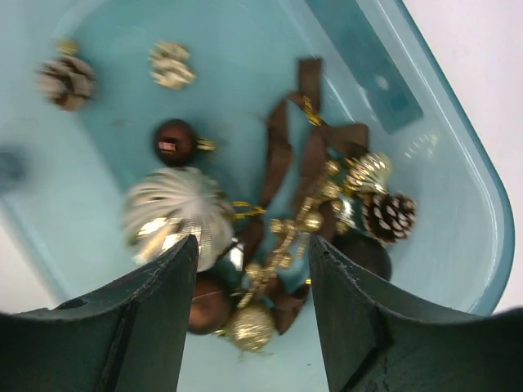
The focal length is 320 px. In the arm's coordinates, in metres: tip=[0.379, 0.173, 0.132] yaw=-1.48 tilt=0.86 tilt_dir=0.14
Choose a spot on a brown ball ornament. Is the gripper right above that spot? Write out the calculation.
Brown ball ornament: at (211, 306)
Going straight down, the gripper lands at: (262, 222)
Offset right in the picture ≈ -0.035 m
Offset up in the picture ≈ -0.059 m
Picture right, in the arm's axes = (cos(yaw), sin(yaw)) = (cos(-1.48), sin(-1.48)) = (0.091, -0.996)
Picture up, in the arm's axes = (-sin(yaw), cos(yaw)) = (0.996, 0.091)
Move = offset right · picture right + offset up · picture up = -0.035 · (0.091, -0.996) + (-0.059) · (0.996, 0.091) = (-0.062, 0.029) m
Goal = tip + move = (0.379, 0.173) + (-0.062, 0.029) = (0.317, 0.202) m
Length of the move = √((-0.062)² + 0.029²) = 0.068 m
Lined up (within 0.02 m)? 0.068 ≥ 0.02, so no
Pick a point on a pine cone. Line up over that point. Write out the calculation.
Pine cone: at (389, 216)
Going straight down, the gripper lands at: (262, 222)
Offset right in the picture ≈ 0.090 m
Offset up in the picture ≈ 0.008 m
Picture right, in the arm's axes = (cos(yaw), sin(yaw)) = (cos(-1.48), sin(-1.48)) = (0.091, -0.996)
Picture up, in the arm's axes = (-sin(yaw), cos(yaw)) = (0.996, 0.091)
Move = offset right · picture right + offset up · picture up = 0.090 · (0.091, -0.996) + 0.008 · (0.996, 0.091) = (0.016, -0.089) m
Goal = tip + move = (0.379, 0.173) + (0.016, -0.089) = (0.395, 0.084) m
Length of the move = √(0.016² + (-0.089)²) = 0.090 m
Lined up to begin with (within 0.02 m)? 0.090 ≥ 0.02, so no
